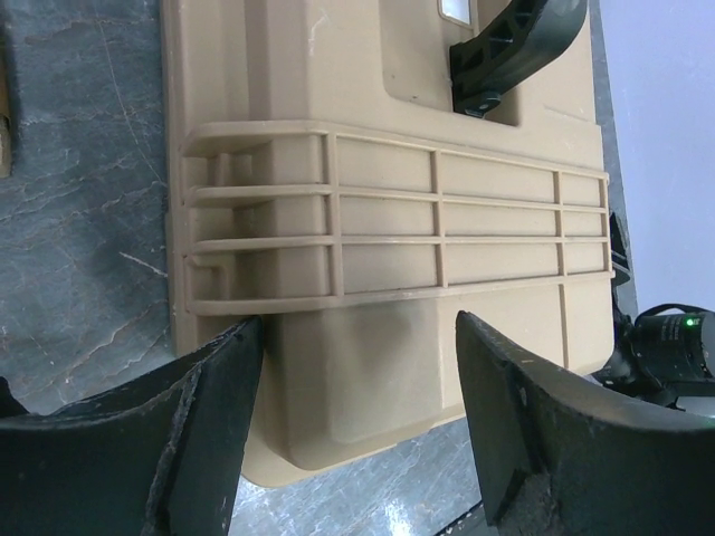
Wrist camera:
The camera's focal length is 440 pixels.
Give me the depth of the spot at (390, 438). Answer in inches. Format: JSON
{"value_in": 6.1}
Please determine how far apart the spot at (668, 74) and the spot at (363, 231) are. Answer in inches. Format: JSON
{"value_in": 30.2}
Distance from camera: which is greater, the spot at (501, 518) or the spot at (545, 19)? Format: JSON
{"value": "spot at (545, 19)"}
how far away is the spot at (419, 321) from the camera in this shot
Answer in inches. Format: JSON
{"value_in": 6.4}
